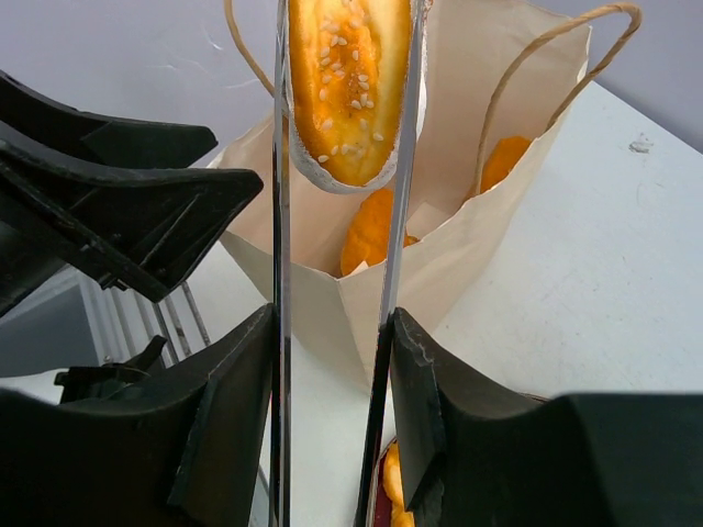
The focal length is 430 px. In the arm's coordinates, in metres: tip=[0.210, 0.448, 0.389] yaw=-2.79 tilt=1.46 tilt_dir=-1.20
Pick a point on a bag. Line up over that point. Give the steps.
Bag: at (503, 79)
Spot straight below the gripper: (399, 469)
Offset right in the picture ≈ 0.115 m
Offset up in the picture ≈ 0.259 m
Picture right, in the arm's axes = (cos(yaw), sin(yaw)) = (cos(-2.79), sin(-2.79)) = (-0.939, -0.344)
Picture up, in the arm's axes = (-sin(yaw), cos(yaw)) = (0.344, -0.939)
Move = offset right · picture right + offset up · picture up = 0.115 · (-0.939, -0.344) + 0.259 · (0.344, -0.939) = (-0.019, -0.283) m
New position = tip + move = (0.210, 0.448) + (-0.019, -0.283) = (0.191, 0.165) m
Length of the move = √((-0.019)² + (-0.283)²) = 0.284 m
Already lined up (within 0.02 m)? 0.284 ≥ 0.02, so no
